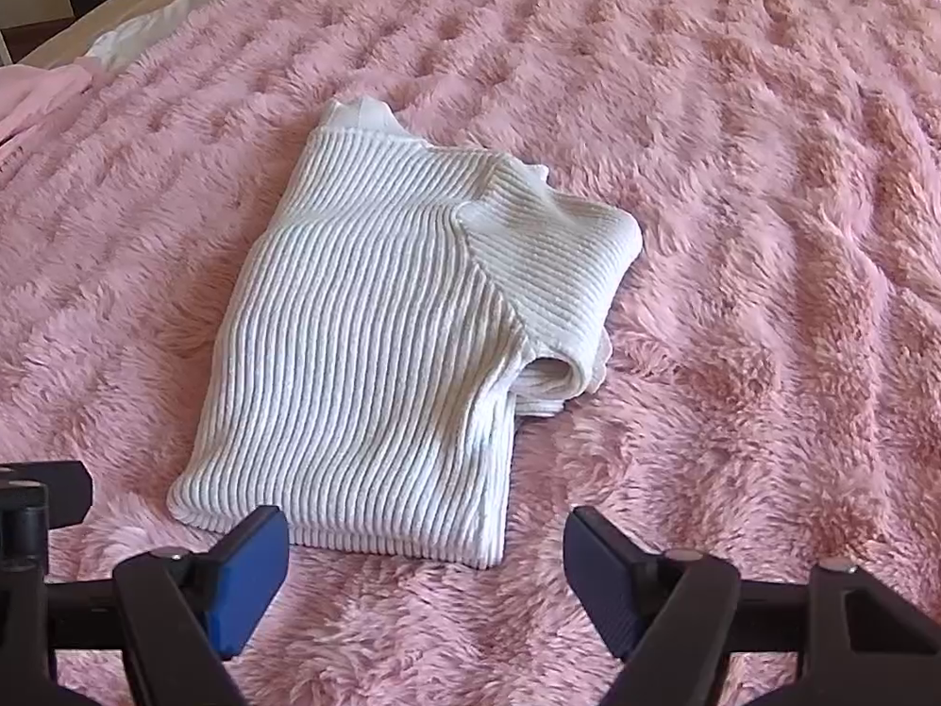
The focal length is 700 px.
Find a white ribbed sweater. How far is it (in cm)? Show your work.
Location: (417, 298)
Endpoints: (233, 291), (533, 414)
Apparent size = sqrt((533 - 233)^2 + (414 - 291)^2) = 324 px
True size ≈ 16.5 cm
Depth = focal length * true size / apparent size = 700 * 16.5 / 324 = 35.6 cm
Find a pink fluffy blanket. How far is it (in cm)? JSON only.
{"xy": [894, 319], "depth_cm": 35.3}
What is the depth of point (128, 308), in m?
0.414
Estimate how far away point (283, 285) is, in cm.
35.2
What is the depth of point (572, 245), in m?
0.351
